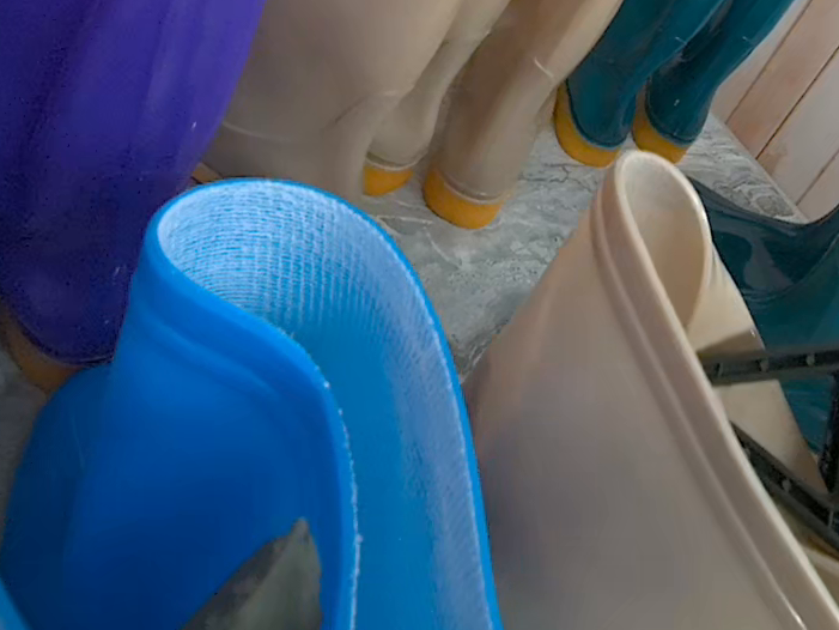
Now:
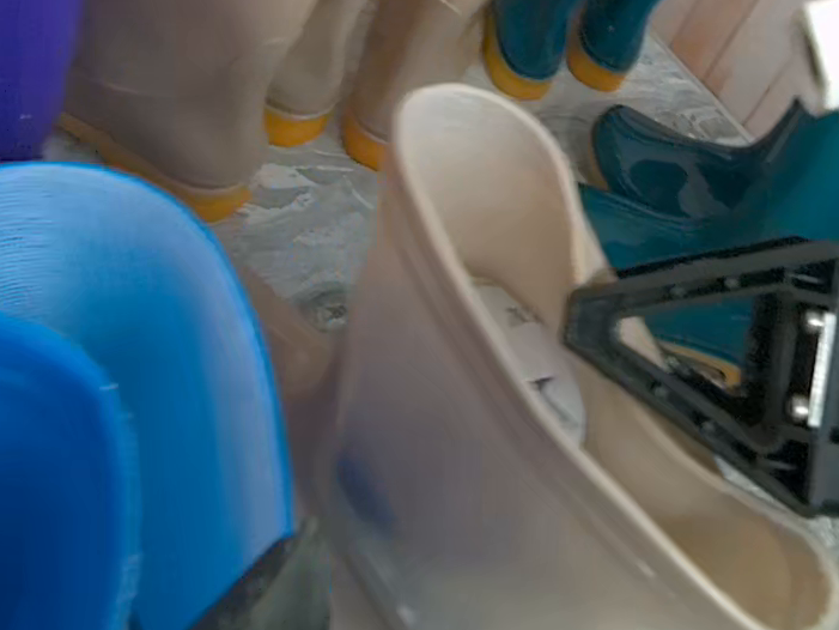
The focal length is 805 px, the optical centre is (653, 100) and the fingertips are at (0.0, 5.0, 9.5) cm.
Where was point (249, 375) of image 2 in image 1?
[441, 391]
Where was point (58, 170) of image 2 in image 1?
[279, 188]
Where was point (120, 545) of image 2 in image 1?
[344, 528]
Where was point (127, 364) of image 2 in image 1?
[324, 371]
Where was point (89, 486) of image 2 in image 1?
[305, 474]
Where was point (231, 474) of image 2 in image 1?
[421, 481]
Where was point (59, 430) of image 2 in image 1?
[276, 425]
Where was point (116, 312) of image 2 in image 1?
[324, 320]
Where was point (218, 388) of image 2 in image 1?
[410, 400]
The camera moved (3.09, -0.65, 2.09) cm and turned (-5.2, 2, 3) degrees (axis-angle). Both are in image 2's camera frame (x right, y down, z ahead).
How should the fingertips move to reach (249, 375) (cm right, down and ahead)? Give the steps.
Match in image 1: (441, 391)
Lens distortion: small
Corrected for the turn = (441, 391) rotated by (5.2, -2, -3) degrees = (431, 324)
Shift in x = 431 - 249 = 182 px
Pixels from centre = 431 - 653 = -222 px
Depth = (focal length * move right - pixels from centre * move ahead) / shift = (805 * 3.09 - (-222) * 2.09) / 182 = (2487.45 - (-463.98)) / 182 = 2951.43 / 182 = 16.2 cm
Right of the camera ≈ -8.1 cm
Down from the camera ≈ 5.2 cm
Offset = (right, down, depth) - fingertips = (-8.1, 5.2, 16.2) - (0.0, 5.0, 9.5) = (-8.1, 0.2, 6.7) cm
Would closing now pinch that exact spot? no
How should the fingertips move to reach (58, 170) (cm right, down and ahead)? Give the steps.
Match in image 1: (279, 188)
Lens distortion: small
Corrected for the turn = (279, 188) rotated by (5.2, -2, -3) degrees = (250, 136)
Shift in x = 250 - 58 = 192 px
Pixels from centre = 250 - 653 = -403 px
Depth = (focal length * move right - pixels from centre * move ahead) / shift = (805 * 3.09 - (-403) * 2.09) / 192 = (2487.45 - (-842.27)) / 192 = 3329.72 / 192 = 17.3 cm
Right of the camera = (x - centre x) * depth / focal length = (58 - 653) * 17.3 / 805 = -12.8 cm
Down from the camera = (y - centre y) * depth / focal length = (170 - 100) * 17.3 / 805 = 1.5 cm
Offset = (right, down, depth) - fingertips = (-12.8, 1.5, 17.3) - (0.0, 5.0, 9.5) = (-12.8, -3.5, 7.8) cm
Would closing now pinch that exact spot? no
